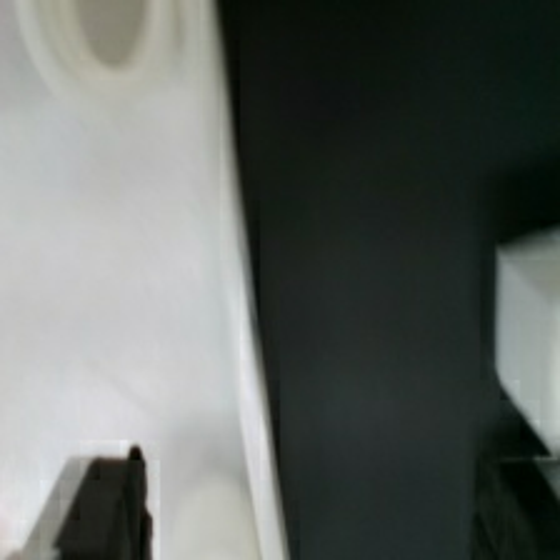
From where the picture was taken, the surface at column 186, row 226 is about 13.5 cm away.
The straight-line distance between the surface at column 408, row 233 and the surface at column 276, row 266 is 4.9 cm.
As the crow flies, the surface at column 318, row 511 to the surface at column 358, row 71 is 9.9 cm.
The vector from the surface at column 186, row 226 to the surface at column 386, row 183 has a length of 7.0 cm.
The distance from the camera to the surface at column 408, row 233 is 14.4 cm.
Of the surface at column 318, row 511 and the surface at column 276, row 266, the one farther from the camera is the surface at column 318, row 511.
Relative to the camera, the surface at column 258, row 471 sits at a depth of 15.7 cm.
